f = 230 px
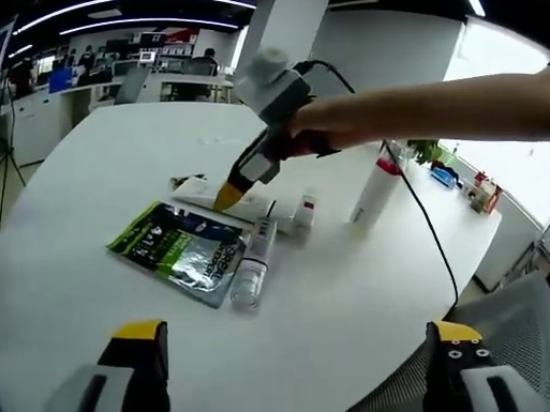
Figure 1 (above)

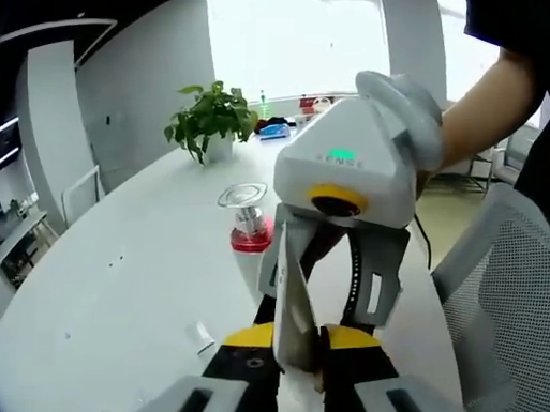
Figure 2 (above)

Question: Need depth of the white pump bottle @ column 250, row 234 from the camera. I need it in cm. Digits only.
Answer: 19.1

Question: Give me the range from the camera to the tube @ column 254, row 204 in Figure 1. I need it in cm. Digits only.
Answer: 31.8

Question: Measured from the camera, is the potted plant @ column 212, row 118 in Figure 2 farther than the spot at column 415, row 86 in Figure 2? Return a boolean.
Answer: true

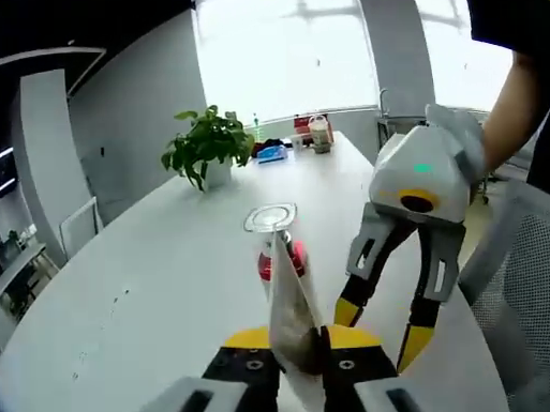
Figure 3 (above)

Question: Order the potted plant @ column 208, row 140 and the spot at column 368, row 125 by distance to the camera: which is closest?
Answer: potted plant @ column 208, row 140

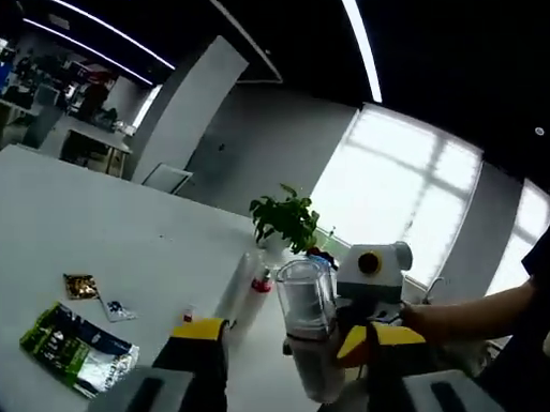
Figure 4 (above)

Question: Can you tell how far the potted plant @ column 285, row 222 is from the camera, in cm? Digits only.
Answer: 109.9

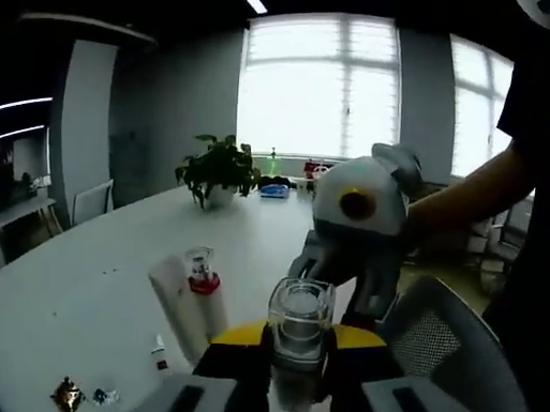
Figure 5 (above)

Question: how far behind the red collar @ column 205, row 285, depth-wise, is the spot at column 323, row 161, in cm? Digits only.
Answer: 207.9

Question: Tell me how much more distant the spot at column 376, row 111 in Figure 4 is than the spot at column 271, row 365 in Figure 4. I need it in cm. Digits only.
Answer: 228.0

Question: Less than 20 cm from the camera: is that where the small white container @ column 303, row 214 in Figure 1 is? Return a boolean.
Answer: false

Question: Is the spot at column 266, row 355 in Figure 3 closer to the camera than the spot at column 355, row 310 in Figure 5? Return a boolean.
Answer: true

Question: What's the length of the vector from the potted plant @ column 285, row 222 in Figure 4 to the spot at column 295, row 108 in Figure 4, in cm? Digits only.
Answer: 261.4

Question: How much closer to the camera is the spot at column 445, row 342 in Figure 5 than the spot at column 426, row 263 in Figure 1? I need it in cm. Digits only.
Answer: 17.8

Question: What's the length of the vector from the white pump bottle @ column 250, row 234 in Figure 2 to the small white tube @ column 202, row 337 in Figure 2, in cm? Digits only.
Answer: 14.5

